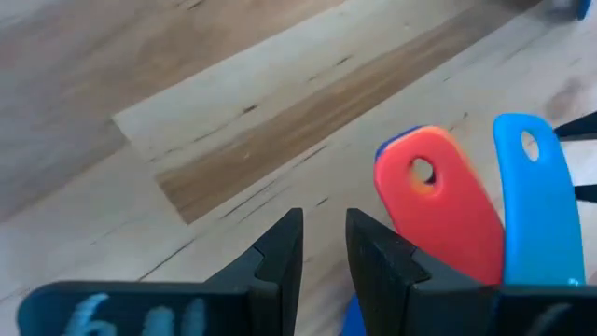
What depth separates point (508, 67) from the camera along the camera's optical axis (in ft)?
0.546

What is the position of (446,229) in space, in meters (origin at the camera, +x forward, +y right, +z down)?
(0.087, 0.042, 0.017)

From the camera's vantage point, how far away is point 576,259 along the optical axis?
3.81 inches

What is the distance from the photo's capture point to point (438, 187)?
8.8 centimetres

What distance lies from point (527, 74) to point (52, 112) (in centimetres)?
22.6

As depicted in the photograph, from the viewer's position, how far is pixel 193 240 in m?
0.112

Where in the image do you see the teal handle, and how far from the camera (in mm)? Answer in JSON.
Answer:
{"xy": [534, 200], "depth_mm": 94}

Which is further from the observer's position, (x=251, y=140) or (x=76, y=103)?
(x=251, y=140)

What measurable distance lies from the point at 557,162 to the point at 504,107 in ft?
0.272

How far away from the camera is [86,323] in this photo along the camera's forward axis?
0.120 ft

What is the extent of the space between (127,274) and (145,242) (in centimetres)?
1.3

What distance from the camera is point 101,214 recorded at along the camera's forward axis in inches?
3.88

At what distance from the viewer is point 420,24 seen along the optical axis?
0.137m

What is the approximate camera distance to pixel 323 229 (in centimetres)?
13.4

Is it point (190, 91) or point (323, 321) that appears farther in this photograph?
point (323, 321)

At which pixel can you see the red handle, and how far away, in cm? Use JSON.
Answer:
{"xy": [443, 210], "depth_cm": 8.7}

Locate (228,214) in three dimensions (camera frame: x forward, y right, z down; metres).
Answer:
(0.116, -0.028, 0.017)

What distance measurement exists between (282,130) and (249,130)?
0.043 ft

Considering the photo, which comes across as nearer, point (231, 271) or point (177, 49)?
point (231, 271)
